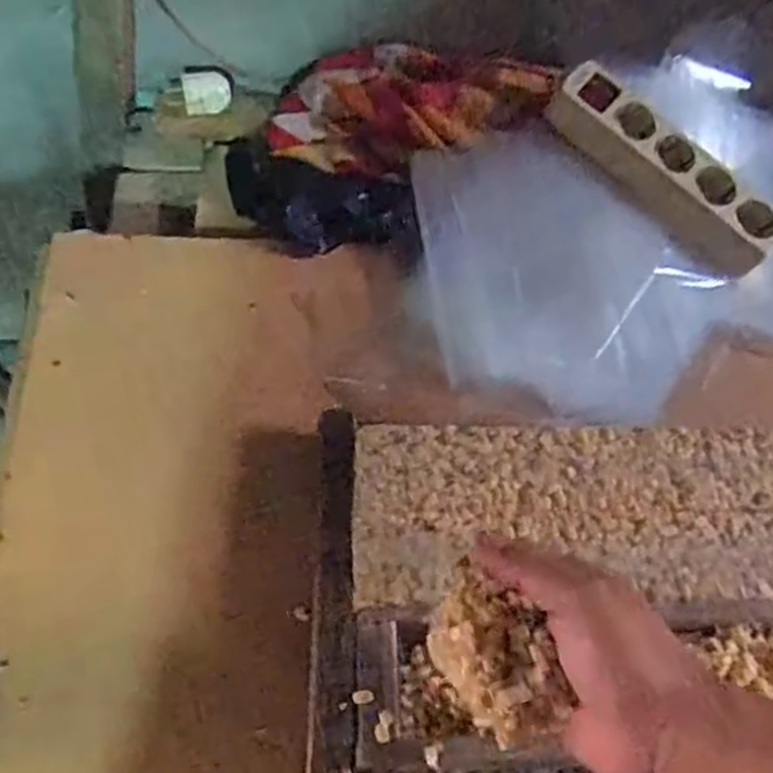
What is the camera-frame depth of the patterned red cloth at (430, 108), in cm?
73.6
